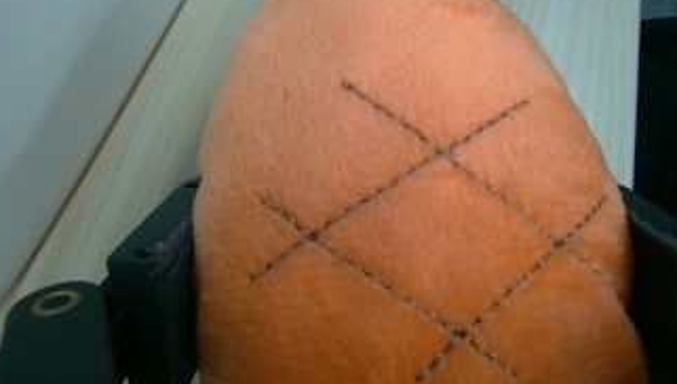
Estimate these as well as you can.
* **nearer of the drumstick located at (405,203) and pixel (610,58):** drumstick located at (405,203)
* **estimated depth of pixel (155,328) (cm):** 6.9
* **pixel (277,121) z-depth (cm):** 6.8
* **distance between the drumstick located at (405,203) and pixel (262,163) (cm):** 2.2
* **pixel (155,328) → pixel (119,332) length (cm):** 0.5
